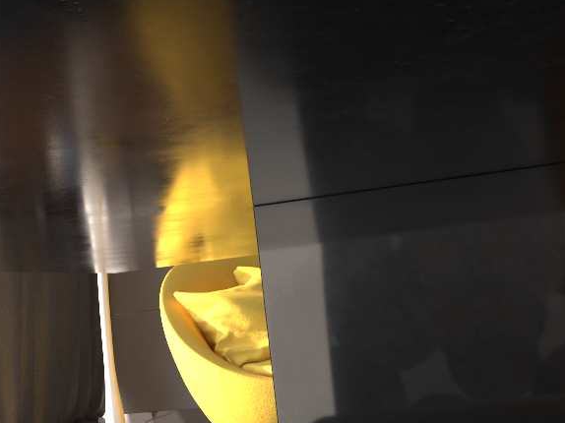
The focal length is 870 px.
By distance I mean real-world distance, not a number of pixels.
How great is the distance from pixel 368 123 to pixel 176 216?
284 millimetres

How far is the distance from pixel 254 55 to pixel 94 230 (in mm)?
423

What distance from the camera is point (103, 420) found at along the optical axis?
5888 millimetres

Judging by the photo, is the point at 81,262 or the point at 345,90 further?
the point at 81,262

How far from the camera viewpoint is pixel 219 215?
634 mm

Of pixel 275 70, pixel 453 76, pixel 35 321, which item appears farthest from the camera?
pixel 35 321

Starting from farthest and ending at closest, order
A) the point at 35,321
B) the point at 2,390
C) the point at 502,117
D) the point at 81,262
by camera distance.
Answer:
the point at 35,321 → the point at 2,390 → the point at 81,262 → the point at 502,117

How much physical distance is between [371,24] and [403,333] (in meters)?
0.38

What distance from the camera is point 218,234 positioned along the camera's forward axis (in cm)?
79

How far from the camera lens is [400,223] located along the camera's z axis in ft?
1.88

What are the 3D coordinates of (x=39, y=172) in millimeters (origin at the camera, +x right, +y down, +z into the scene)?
(-104, -17, 375)

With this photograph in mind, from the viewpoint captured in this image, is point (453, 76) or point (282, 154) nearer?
point (453, 76)

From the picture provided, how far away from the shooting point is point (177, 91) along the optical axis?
0.26 metres

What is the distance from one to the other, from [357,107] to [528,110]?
87 millimetres

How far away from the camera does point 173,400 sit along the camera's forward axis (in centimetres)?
598

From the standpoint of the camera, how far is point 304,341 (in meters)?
0.58

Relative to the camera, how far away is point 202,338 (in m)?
3.70

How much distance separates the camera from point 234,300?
370 centimetres

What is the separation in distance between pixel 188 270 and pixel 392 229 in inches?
140

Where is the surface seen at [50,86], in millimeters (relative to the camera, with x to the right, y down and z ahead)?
(-64, -35, 242)

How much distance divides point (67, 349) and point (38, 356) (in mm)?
357

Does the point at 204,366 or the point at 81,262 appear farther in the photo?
the point at 204,366

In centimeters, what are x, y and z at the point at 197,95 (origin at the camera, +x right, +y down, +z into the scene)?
(-3, -4, 27)
